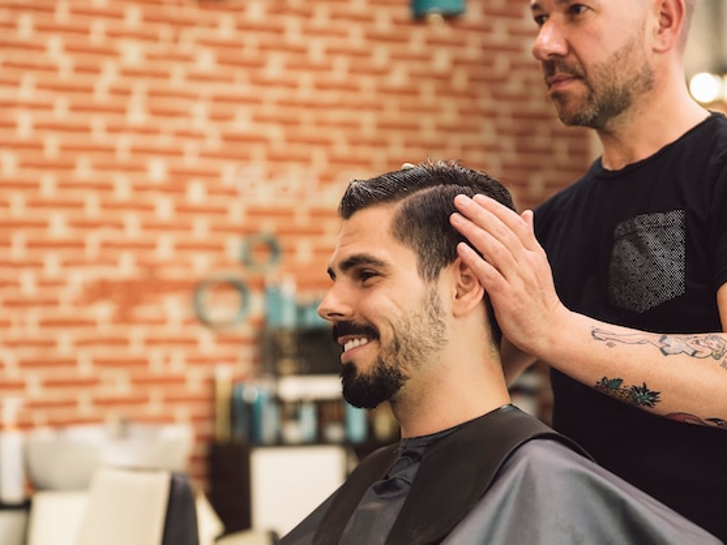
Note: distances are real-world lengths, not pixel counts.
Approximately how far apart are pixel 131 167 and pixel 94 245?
1.42 feet

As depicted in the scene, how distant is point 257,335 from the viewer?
5416mm

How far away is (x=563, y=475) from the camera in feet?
4.71

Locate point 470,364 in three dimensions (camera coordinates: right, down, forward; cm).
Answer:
(17, 14, 165)

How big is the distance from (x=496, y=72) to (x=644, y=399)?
4710 millimetres

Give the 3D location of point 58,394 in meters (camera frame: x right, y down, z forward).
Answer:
(-1.46, 0.58, 5.05)

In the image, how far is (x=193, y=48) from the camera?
538cm

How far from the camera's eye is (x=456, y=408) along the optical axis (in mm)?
1648

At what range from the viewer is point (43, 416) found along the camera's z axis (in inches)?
198

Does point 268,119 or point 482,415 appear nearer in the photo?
point 482,415

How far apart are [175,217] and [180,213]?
0.11 ft

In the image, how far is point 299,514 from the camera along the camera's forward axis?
4.78 meters

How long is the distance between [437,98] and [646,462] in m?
4.44

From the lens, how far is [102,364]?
5.12 metres

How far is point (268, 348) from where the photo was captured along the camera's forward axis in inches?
209

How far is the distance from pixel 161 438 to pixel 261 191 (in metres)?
1.67

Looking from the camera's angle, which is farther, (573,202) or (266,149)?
(266,149)

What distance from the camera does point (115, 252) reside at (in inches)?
204

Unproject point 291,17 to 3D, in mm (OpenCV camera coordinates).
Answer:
(-379, -1349, 5587)

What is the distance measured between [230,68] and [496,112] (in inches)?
60.7
